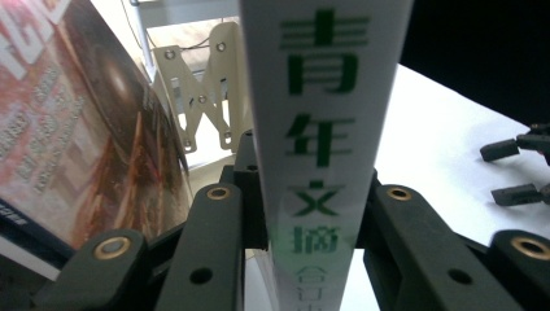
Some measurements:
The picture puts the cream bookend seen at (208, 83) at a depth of 11 inches.
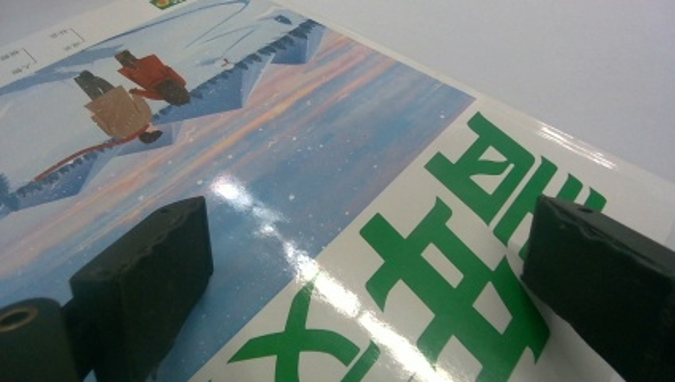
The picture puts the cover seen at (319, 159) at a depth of 5 inches.
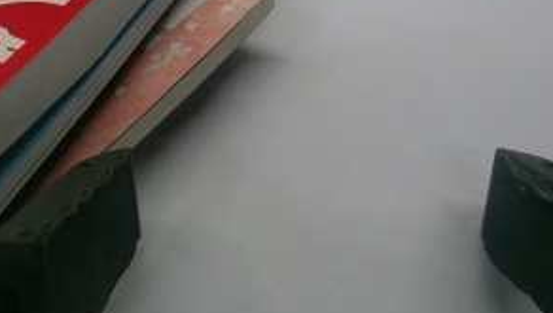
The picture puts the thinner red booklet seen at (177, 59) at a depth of 4 inches.
